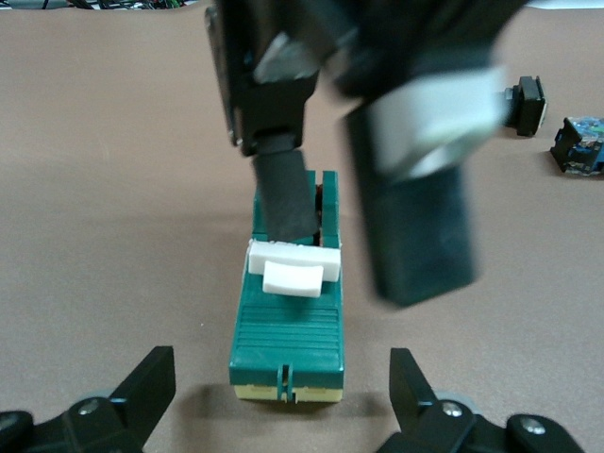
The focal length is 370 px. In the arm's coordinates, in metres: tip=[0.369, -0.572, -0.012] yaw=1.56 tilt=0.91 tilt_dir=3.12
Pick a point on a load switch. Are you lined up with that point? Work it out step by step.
Load switch: at (288, 321)
Spot straight below the gripper: (282, 368)
Gap right in the image: about 0.004 m
Gap up in the image: about 0.002 m
Image right, in the arm's axes = (cos(yaw), sin(yaw)) = (cos(1.56), sin(1.56)) = (0.011, 1.000)
Image up, in the arm's axes = (-sin(yaw), cos(yaw)) = (-1.000, 0.011)
Move = gap right * image right + gap up * image up = 0.004 * (0.011, 1.000) + 0.002 * (-1.000, 0.011) = (-0.002, 0.004) m
Goal = tip + move = (0.369, -0.572) + (-0.002, 0.004) = (0.367, -0.568) m
Distance to move = sqrt((-0.002)^2 + 0.004^2) = 0.004 m
Lined up (within 0.02 m)? 0.004 < 0.02, so yes
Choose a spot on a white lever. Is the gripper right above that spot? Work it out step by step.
White lever: at (293, 269)
Spot straight below the gripper: (282, 368)
Gap right in the image: about 0.006 m
Gap up in the image: about 0.016 m
Image right, in the arm's axes = (cos(yaw), sin(yaw)) = (cos(1.56), sin(1.56)) = (0.011, 1.000)
Image up, in the arm's axes = (-sin(yaw), cos(yaw)) = (-1.000, 0.011)
Move = gap right * image right + gap up * image up = 0.006 * (0.011, 1.000) + 0.016 * (-1.000, 0.011) = (-0.016, 0.006) m
Goal = tip + move = (0.369, -0.572) + (-0.016, 0.006) = (0.353, -0.566) m
Distance to move = sqrt((-0.016)^2 + 0.006^2) = 0.017 m
Lined up (within 0.02 m)? 0.017 < 0.02, so yes
